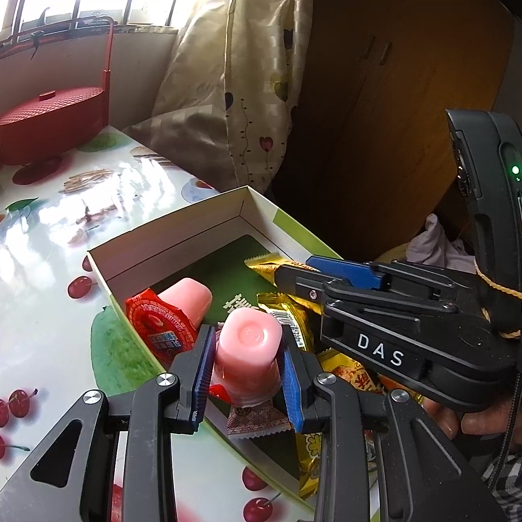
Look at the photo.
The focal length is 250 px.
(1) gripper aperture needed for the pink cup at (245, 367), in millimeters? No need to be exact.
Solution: 24mm.
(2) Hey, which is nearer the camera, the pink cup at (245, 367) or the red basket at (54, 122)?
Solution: The pink cup.
